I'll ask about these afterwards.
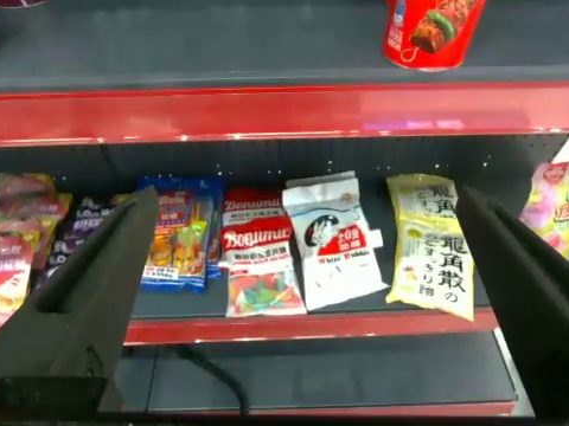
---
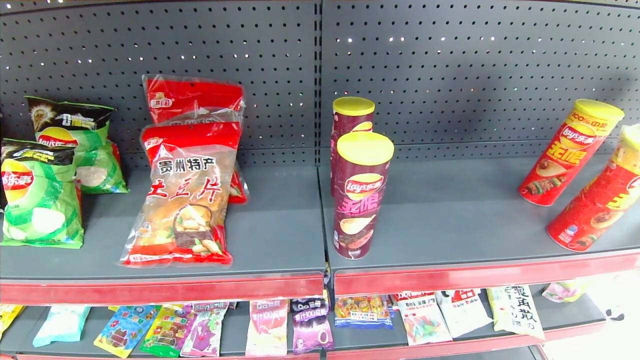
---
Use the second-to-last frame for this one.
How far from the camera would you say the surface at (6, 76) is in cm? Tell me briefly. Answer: 30.4 cm or so.
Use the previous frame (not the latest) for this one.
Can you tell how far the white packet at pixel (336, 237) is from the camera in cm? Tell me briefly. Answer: Around 66.1 cm.
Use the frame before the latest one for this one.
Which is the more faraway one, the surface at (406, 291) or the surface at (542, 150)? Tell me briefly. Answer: That would be the surface at (542, 150).
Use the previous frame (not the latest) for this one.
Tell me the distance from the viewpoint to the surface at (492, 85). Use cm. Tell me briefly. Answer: Around 30.3 cm.
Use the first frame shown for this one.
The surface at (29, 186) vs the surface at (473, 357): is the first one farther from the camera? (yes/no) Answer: no
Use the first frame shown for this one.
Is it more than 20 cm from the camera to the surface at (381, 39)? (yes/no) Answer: yes
